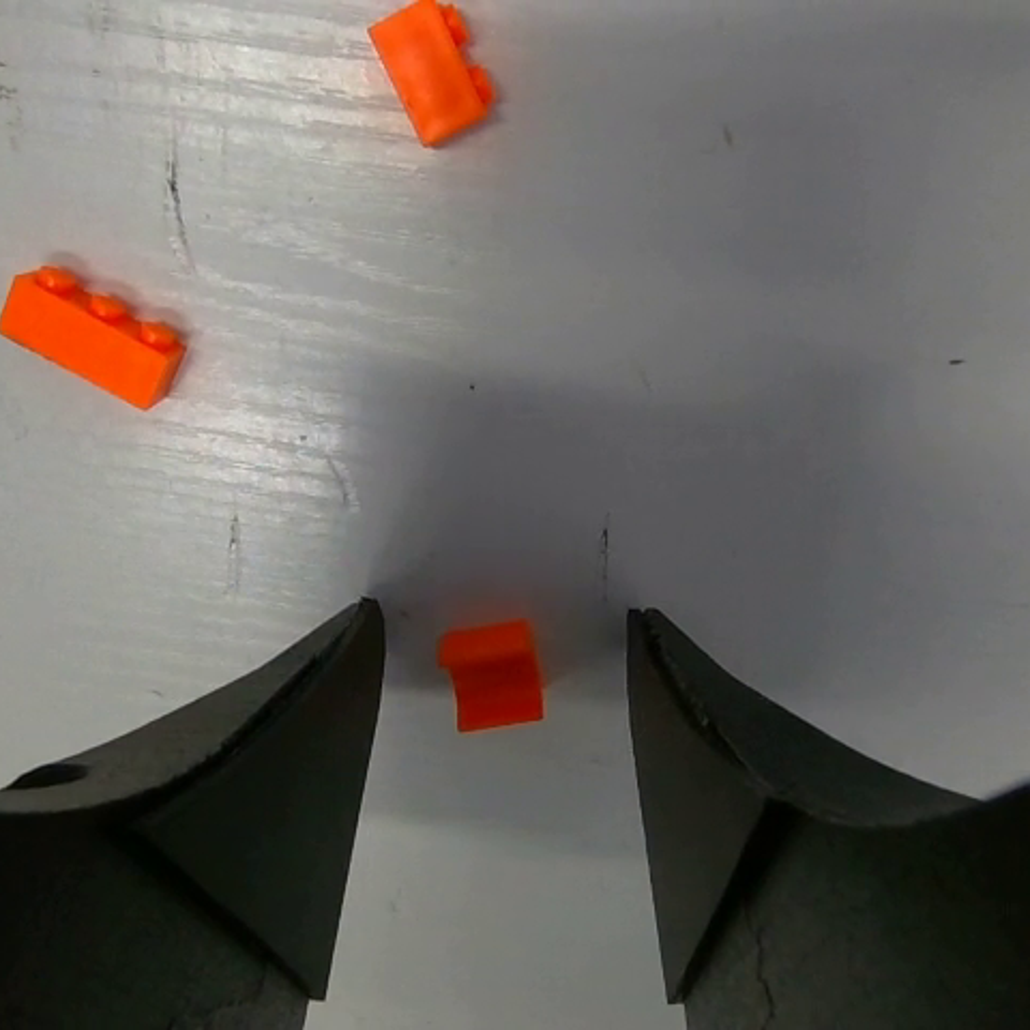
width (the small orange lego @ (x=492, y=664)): 0.016 metres
